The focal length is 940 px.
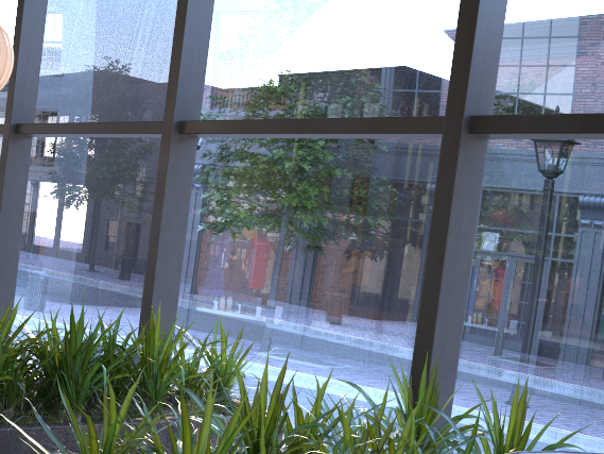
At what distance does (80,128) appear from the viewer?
6.40 m

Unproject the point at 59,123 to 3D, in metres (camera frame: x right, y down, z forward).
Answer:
(-1.71, -0.73, 6.61)

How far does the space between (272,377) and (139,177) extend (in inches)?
70.7

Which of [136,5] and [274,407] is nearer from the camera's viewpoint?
[274,407]

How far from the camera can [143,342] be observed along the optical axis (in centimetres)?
435

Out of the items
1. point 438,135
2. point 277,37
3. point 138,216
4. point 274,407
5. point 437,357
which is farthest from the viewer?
point 138,216

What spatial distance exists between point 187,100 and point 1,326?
81.3 inches

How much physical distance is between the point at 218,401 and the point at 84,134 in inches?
101

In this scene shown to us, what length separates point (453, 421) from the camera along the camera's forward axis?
3.82 m

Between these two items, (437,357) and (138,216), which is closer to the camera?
(437,357)

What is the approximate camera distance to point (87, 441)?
115 inches

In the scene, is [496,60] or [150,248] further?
[150,248]

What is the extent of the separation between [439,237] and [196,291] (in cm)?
193

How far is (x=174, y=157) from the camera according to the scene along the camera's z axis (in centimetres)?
560

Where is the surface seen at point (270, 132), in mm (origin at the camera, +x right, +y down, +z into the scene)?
(-172, -499, 5031)

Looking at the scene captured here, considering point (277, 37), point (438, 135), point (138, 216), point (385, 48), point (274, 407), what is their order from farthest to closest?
1. point (138, 216)
2. point (277, 37)
3. point (385, 48)
4. point (438, 135)
5. point (274, 407)

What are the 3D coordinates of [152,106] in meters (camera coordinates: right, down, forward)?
(-0.97, -0.77, 6.08)

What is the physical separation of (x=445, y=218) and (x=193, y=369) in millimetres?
1400

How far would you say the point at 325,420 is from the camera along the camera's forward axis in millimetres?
3453

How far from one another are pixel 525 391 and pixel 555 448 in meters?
0.26

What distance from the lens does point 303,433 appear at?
3.25 m

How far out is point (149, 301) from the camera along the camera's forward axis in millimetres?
5572

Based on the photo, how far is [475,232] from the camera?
13.9 ft
